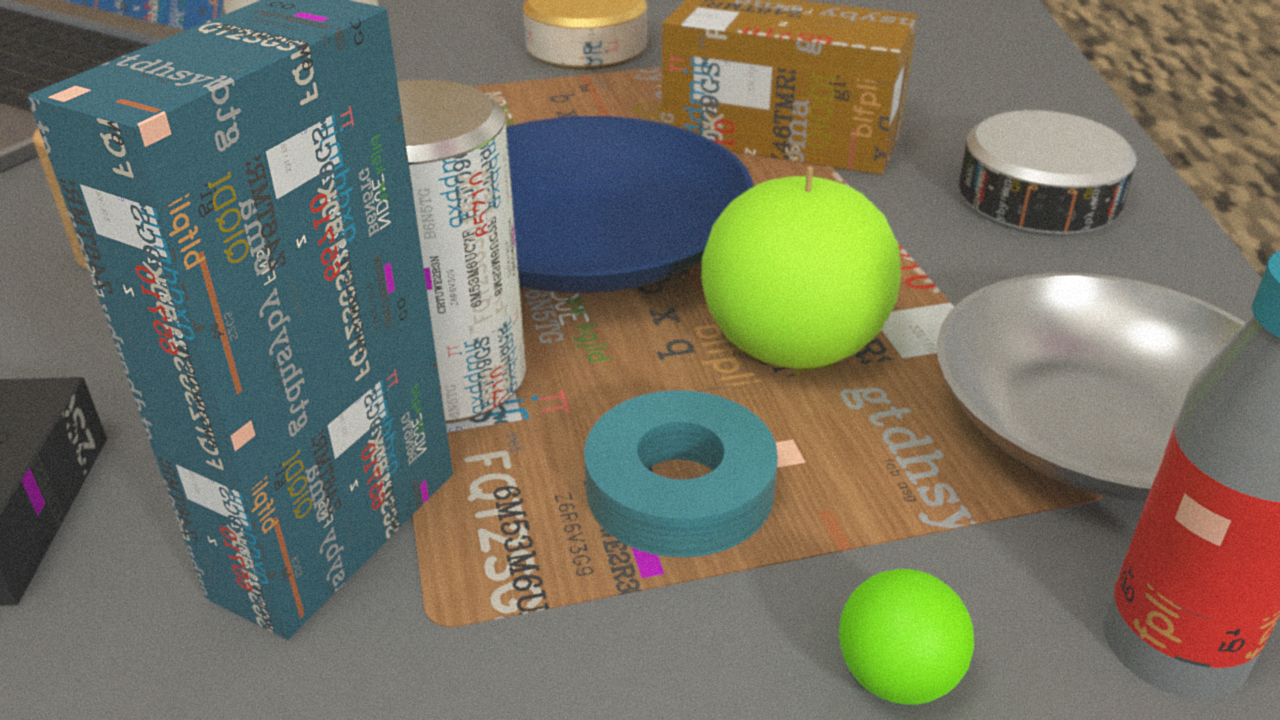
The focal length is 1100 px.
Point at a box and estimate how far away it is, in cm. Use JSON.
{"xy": [263, 289], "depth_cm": 30.1}
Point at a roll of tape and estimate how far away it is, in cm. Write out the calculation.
Location: (675, 504)
Edge pixels: (585, 473), (775, 473)
Size in pixels = 775 − 585 = 190 px
Actual size ≈ 6.8 cm
Distance = focal length × actual size / size in pixels = 1100 × 6.8 / 190 = 39.4 cm
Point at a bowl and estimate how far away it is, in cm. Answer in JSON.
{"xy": [1080, 372], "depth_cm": 46.4}
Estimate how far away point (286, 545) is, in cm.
34.2
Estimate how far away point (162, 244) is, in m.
0.27
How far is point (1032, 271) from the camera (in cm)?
53.8
